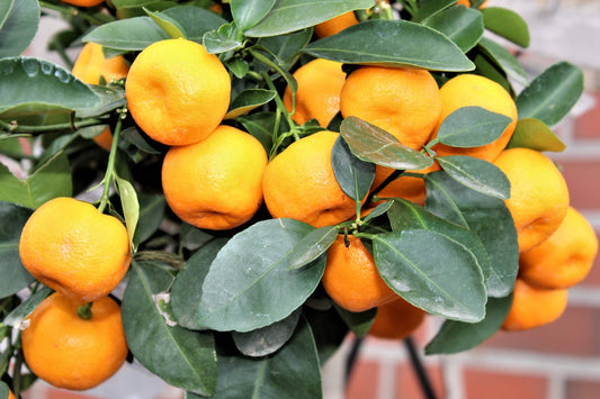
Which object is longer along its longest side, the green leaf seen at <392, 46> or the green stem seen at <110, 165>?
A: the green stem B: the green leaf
B
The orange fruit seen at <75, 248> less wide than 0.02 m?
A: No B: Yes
A
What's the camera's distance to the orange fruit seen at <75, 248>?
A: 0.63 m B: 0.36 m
B
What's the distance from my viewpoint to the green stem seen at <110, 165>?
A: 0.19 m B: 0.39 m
B
